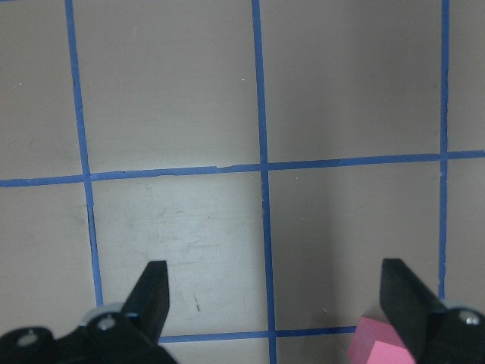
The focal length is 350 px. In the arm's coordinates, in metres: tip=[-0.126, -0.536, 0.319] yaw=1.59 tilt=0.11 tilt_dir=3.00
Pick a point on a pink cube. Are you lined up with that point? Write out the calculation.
Pink cube: pixel (376, 344)
Spot straight below the gripper: (259, 186)
Offset right in the image: about 0.140 m
Offset up in the image: about -0.191 m
Image right, in the arm's axes = (cos(yaw), sin(yaw)) = (cos(1.59), sin(1.59)) = (-0.019, 1.000)
Image up, in the arm's axes = (-sin(yaw), cos(yaw)) = (-1.000, -0.019)
Move = offset right * image right + offset up * image up = 0.140 * (-0.019, 1.000) + (-0.191) * (-1.000, -0.019) = (0.188, 0.144) m
New position = tip + move = (-0.126, -0.536) + (0.188, 0.144) = (0.062, -0.392) m
Length of the move = sqrt(0.188^2 + 0.144^2) = 0.237 m
Lined up (within 0.02 m)? 0.237 >= 0.02, so no
